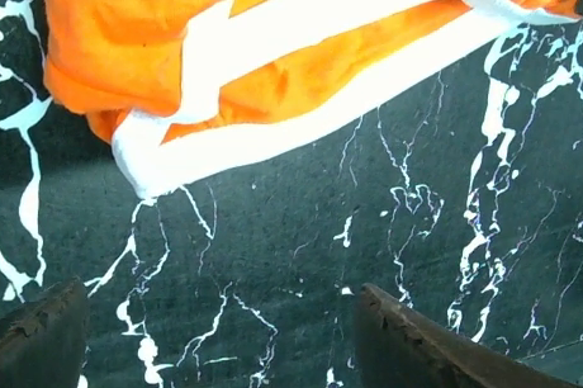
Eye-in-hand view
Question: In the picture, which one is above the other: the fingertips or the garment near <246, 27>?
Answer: the garment near <246, 27>

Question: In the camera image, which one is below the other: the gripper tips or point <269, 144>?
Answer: the gripper tips

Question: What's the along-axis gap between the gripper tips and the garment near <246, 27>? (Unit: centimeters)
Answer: 7.4

